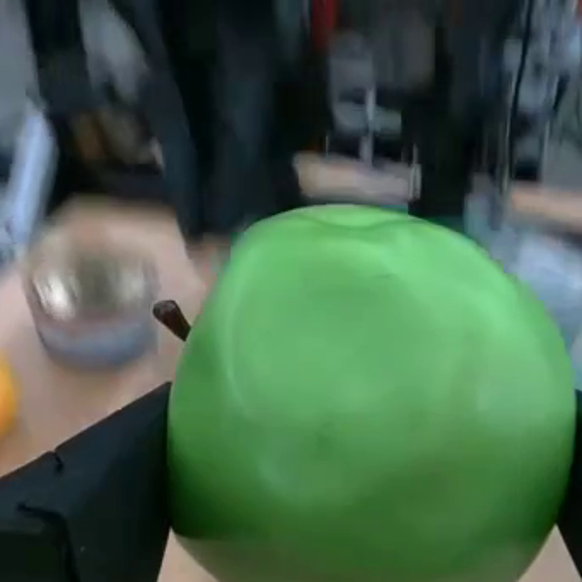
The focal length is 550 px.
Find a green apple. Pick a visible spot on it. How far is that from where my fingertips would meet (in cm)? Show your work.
Where the fingertips would meet: at (356, 404), depth: about 10.9 cm
Green apple: at (372, 398), depth: about 7.6 cm
Forward = object depth - fingertip depth = 7.6 - 10.9 = -3.3 cm
Right of the fingertips: about -0.1 cm
Down from the fingertips: about -0.6 cm
Straight-line distance = sqrt(forward^2 + right^2 + down^2) = sqrt((-3.3)^2 + (-0.1)^2 + (-0.6)^2) = 3.4 cm
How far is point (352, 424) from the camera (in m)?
0.075
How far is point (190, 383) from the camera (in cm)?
8.6
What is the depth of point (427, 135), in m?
0.483
